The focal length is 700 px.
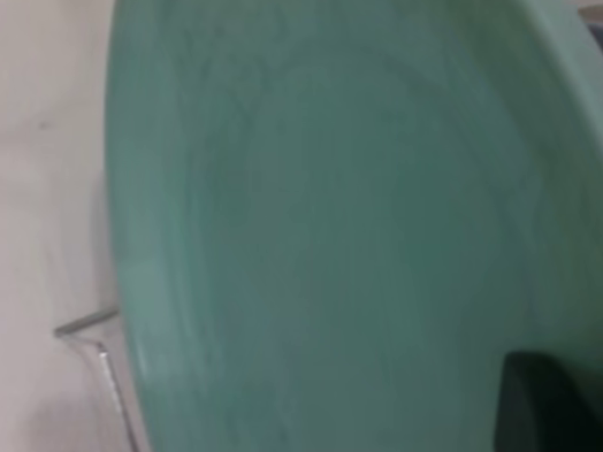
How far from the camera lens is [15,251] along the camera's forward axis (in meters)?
0.35

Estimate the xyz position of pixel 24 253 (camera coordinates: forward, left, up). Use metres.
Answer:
(0.349, 0.138, -0.014)

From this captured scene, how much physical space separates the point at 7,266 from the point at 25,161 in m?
0.06

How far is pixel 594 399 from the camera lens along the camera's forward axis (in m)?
0.11

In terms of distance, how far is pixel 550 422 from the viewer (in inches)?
3.93

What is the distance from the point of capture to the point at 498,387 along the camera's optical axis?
138 mm

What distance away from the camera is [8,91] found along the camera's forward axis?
363 millimetres

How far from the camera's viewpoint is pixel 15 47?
1.211ft

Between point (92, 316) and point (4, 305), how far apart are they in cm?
4.2

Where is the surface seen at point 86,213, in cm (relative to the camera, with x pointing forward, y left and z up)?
(36.5, 11.2, 0.7)

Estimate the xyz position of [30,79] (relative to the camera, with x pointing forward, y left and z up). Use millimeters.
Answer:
(369, 142, 77)

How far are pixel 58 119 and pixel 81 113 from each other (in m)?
0.01

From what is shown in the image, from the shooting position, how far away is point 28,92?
367mm

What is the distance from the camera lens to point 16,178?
0.35 m

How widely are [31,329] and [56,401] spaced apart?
3.7 cm

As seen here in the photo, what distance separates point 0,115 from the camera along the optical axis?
1.178ft

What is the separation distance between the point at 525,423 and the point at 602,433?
1.1cm

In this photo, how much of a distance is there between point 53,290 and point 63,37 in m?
0.14
